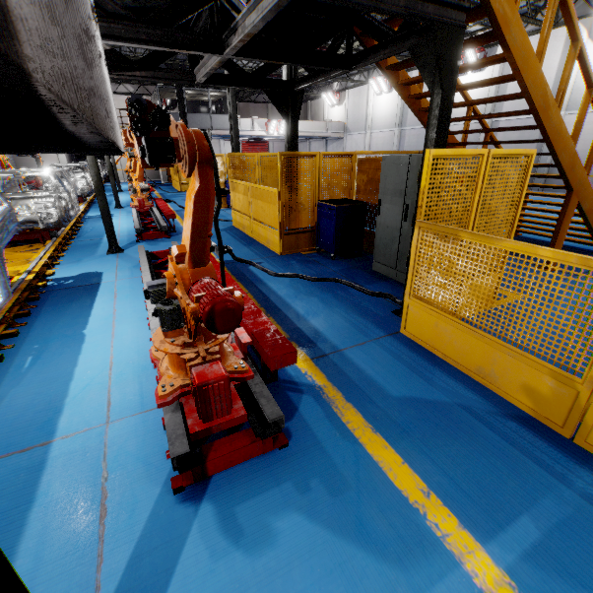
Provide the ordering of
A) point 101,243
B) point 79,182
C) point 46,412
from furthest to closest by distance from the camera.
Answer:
point 79,182
point 101,243
point 46,412

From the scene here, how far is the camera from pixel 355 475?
239cm

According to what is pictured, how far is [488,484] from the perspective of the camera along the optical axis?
7.57ft

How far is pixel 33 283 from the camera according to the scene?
583 centimetres

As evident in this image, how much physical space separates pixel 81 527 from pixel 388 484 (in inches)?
82.5

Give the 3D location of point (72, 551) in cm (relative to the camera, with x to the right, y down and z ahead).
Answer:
(-137, 156, 196)

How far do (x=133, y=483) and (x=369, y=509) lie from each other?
5.63 ft

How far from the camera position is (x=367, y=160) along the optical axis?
23.3 feet

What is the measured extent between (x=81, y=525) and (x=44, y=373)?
6.91 feet

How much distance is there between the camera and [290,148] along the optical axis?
683 cm

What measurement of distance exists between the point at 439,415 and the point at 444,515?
0.94m

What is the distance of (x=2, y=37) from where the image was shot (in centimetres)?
82

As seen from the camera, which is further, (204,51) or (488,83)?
(488,83)

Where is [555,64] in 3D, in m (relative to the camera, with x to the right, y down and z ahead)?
(13.59, -12.22, 16.34)

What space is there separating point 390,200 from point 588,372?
13.2 feet

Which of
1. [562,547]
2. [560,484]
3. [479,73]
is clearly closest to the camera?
[562,547]

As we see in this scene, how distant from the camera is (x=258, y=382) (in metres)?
2.77

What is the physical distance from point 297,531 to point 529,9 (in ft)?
75.7

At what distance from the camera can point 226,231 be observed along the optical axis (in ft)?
32.3

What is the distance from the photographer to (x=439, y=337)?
3698mm

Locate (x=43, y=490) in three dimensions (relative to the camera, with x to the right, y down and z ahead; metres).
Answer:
(-1.83, 1.40, 2.32)

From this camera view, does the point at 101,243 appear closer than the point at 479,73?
Yes

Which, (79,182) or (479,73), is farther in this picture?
(479,73)
